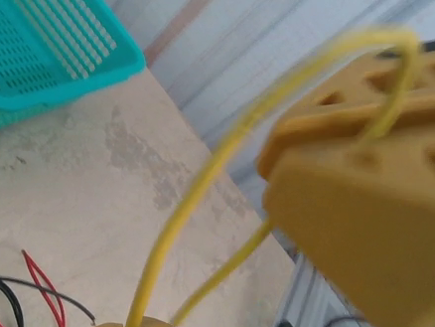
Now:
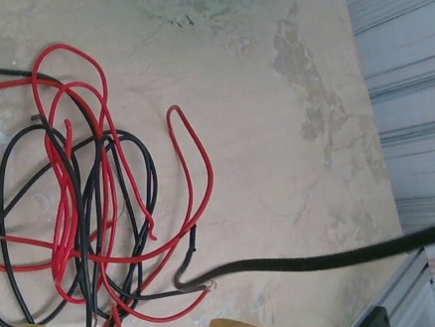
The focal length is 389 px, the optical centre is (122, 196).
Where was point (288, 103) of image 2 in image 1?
[134, 188]
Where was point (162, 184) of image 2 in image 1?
[31, 304]
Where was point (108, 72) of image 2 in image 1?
out of view
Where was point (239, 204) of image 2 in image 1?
[113, 290]
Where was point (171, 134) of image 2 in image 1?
[28, 259]
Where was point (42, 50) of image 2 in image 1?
out of view
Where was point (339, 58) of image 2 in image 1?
[171, 132]
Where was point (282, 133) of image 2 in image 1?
[136, 214]
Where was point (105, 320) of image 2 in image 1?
out of view
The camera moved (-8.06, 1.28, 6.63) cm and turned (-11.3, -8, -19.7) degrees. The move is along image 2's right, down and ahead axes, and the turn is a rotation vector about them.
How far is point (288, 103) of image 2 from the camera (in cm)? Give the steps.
In image 1: (134, 188)
Lens distortion: small
Without the rotation = (134, 188) rotated by (11.3, 8, 19.7) degrees = (204, 125)
Shift in x = 204 - 288 = -84 px
Pixels from centre = 204 - 122 = 82 px
Depth = (focal length × move right - pixels from centre × move ahead) / shift = (389 × (-8.06) - 82 × 6.63) / (-84) = (-3135.34 - 543.66) / (-84) = -3679 / (-84) = 43.8 cm
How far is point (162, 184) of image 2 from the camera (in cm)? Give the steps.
In image 1: (31, 304)
Lens distortion: small
Without the rotation = (31, 304) rotated by (11.3, 8, 19.7) degrees = (71, 199)
Shift in x = 71 - 162 = -91 px
Pixels from centre = 71 - 122 = -51 px
Depth = (focal length × move right - pixels from centre × move ahead) / shift = (389 × (-8.06) - (-51) × 6.63) / (-91) = (-3135.34 - (-338.13)) / (-91) = -2797.21 / (-91) = 30.7 cm
